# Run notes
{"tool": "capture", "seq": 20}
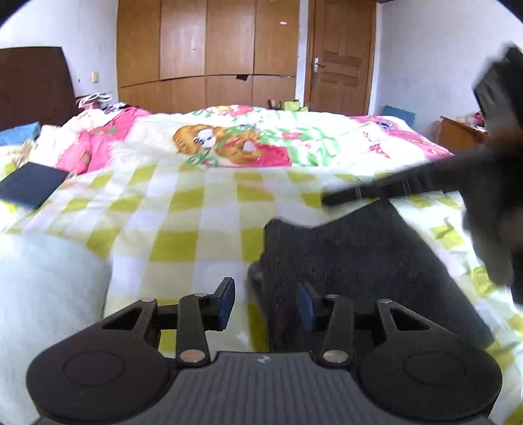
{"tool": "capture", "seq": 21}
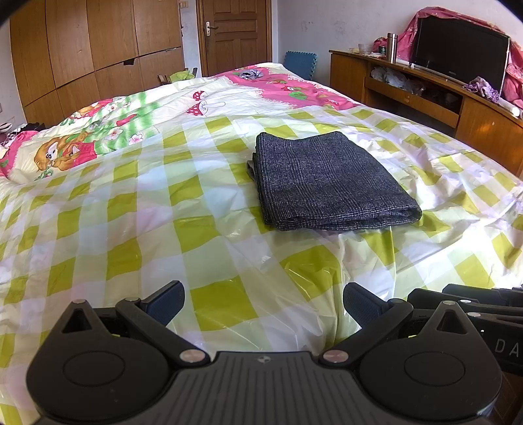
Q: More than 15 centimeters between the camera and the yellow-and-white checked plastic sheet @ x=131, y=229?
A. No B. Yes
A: B.
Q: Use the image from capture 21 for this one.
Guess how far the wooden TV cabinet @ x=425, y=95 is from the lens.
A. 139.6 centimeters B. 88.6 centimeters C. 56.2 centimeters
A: B.
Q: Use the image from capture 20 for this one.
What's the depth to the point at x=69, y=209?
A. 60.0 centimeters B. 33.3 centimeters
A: B.
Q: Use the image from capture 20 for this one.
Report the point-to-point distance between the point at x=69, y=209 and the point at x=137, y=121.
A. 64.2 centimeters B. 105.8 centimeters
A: A.
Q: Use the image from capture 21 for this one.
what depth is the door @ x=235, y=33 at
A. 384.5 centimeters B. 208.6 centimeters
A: B.
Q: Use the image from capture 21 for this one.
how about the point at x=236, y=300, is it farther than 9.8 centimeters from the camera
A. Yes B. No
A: A.
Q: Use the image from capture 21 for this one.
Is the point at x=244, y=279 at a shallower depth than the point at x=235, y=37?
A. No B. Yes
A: B.
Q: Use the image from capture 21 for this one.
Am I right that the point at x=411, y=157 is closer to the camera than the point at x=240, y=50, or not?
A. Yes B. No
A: A.
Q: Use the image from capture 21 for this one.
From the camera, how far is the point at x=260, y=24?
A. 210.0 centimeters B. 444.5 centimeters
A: A.
